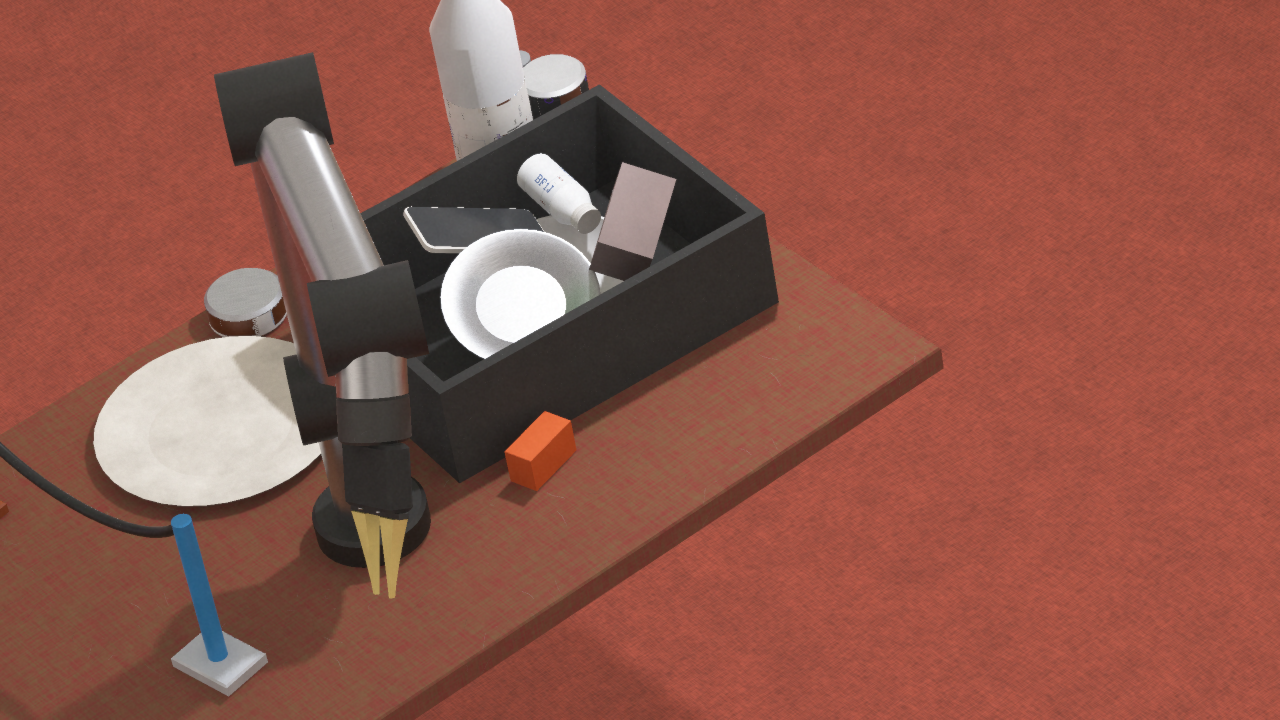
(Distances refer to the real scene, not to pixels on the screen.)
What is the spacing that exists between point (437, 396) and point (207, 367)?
35.3 cm

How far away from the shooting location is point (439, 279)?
17.091 ft

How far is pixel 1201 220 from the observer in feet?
20.953

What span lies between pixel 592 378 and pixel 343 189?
0.521m

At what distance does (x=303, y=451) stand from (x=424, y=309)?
24.5cm

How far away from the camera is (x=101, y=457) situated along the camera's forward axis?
16.570ft

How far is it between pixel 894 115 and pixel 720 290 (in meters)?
1.636

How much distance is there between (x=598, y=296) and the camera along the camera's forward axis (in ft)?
16.294

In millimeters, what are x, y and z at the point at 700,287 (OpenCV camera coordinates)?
(62, -74, 5029)

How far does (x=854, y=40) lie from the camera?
22.247ft

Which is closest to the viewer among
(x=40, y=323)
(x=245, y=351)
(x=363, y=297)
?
(x=363, y=297)

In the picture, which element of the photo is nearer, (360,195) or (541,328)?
(541,328)

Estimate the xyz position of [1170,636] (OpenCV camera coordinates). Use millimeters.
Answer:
(625, 326, 5820)

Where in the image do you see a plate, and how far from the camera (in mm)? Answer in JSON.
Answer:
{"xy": [204, 424], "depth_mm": 5083}

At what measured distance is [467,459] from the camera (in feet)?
16.253

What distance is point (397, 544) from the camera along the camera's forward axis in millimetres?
4532

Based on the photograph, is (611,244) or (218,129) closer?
(611,244)

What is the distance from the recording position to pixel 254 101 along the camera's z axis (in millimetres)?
4584
